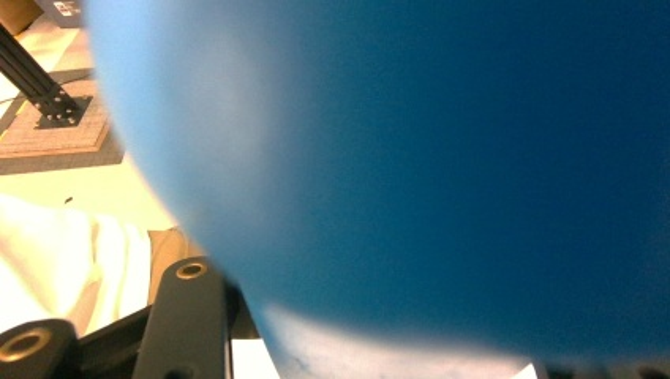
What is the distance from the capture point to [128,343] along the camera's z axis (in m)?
0.07

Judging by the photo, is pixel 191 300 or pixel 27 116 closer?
pixel 191 300

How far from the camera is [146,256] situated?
15.00 inches

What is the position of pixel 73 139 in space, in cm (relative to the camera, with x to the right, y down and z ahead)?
(-105.8, -20.0, 138.1)

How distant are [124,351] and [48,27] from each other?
2.64 metres

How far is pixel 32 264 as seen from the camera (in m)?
0.31

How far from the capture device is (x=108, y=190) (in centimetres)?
121.9

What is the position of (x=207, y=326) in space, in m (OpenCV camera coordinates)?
(-0.025, 0.027, 0.067)

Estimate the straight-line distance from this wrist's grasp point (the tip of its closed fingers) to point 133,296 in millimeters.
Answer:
336

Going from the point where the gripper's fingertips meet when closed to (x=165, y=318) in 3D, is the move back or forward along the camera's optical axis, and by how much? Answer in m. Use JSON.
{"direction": "back", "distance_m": 0.044}

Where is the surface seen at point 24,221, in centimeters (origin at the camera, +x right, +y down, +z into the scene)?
(-31.2, 3.3, 34.3)

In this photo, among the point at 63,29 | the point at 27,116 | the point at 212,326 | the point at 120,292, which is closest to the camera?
the point at 212,326

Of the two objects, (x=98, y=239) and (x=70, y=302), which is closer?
(x=70, y=302)

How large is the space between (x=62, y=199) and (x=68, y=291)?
1.15 m

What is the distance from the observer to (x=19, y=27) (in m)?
1.90

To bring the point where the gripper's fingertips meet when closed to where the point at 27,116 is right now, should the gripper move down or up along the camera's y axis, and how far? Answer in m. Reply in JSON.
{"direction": "up", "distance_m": 0.324}

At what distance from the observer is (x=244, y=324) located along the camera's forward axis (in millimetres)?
82

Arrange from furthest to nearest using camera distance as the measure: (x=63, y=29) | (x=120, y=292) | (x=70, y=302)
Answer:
(x=63, y=29) → (x=120, y=292) → (x=70, y=302)

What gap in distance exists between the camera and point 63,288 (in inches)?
12.23

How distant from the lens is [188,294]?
0.07m

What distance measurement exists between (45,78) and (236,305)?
1.75m

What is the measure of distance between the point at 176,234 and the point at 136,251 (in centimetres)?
5.4

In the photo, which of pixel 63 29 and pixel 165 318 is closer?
pixel 165 318

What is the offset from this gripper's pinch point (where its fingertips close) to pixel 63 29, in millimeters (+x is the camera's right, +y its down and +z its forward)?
(-1551, -919, 1832)

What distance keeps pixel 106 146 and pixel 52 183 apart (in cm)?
22.4

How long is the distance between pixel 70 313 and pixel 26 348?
12.35 inches

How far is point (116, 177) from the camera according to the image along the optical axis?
1252mm
